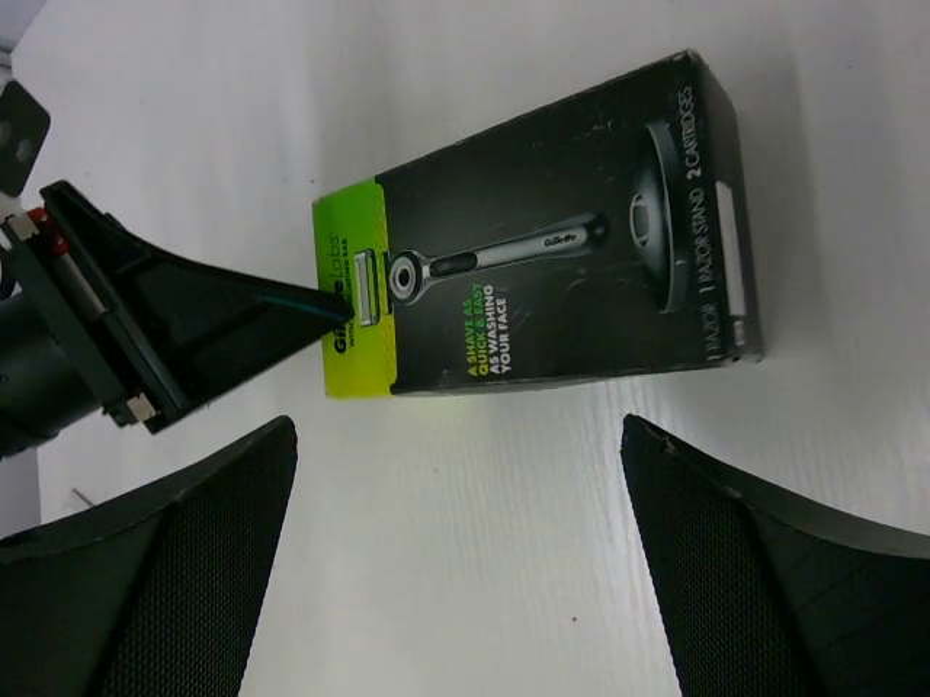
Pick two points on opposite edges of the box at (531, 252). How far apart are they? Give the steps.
Actual size ~ 9.6 cm
Edges: (516, 118), (546, 383)
Size in the image = sqrt((546 - 516)**2 + (383 - 118)**2) = 267 px
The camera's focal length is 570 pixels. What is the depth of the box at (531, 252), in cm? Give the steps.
Depth = focal length * actual size / size in the image = 570 * 9.6 / 267 = 20.5 cm
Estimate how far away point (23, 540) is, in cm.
7.4
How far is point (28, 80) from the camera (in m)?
0.67
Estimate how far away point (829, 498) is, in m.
0.19
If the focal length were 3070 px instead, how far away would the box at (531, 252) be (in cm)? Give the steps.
Depth = focal length * actual size / size in the image = 3070 * 9.6 / 267 = 110.4 cm
